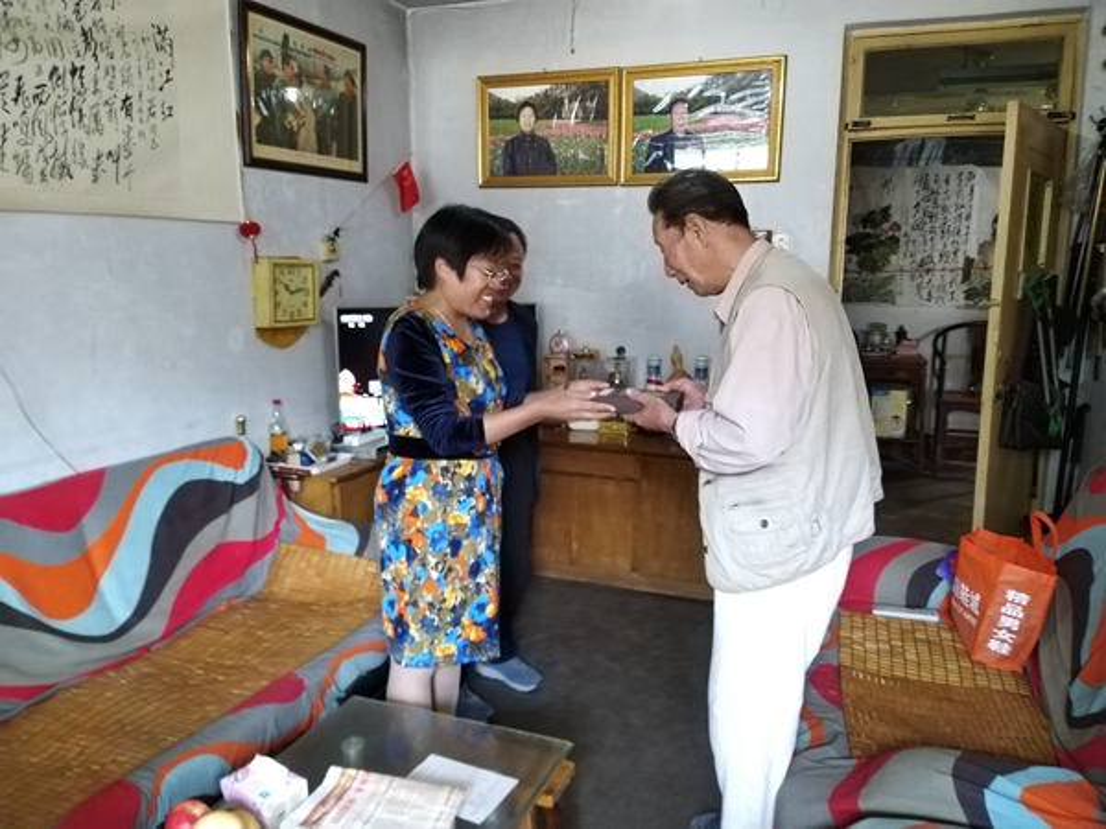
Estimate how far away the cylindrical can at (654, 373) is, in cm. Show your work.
Edges: (654, 356), (654, 390)
True size ≈ 16.5 cm
Apparent size = 390 − 356 = 34 px
Focal length ≈ 830 px
Distance = focal length × true size / apparent size = 830 × 16.5 / 34 = 402.8 cm
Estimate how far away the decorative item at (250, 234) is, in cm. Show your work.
Edges: (238, 224), (258, 260)
True size ≈ 15.5 cm
Apparent size = √((258 − 238)² + (260 − 224)²) = 41 px
Distance = focal length × true size / apparent size = 830 × 15.5 / 41 = 313.8 cm
